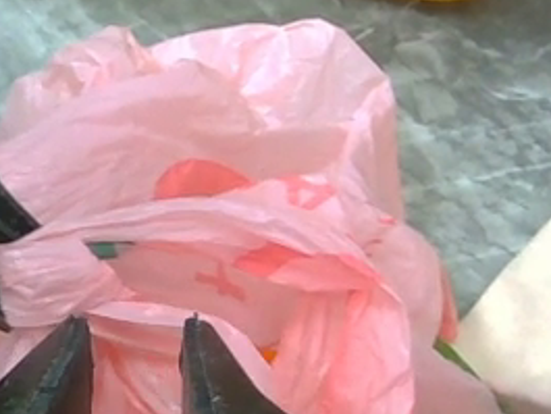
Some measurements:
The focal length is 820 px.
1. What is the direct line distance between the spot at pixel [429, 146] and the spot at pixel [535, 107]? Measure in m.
0.051 meters
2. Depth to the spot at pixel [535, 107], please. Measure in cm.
38.7 centimeters
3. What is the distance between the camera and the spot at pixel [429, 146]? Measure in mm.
381 millimeters
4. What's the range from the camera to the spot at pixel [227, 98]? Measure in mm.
240 millimeters
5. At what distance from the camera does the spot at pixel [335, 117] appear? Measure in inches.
11.0 inches
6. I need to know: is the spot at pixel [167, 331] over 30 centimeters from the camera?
nope
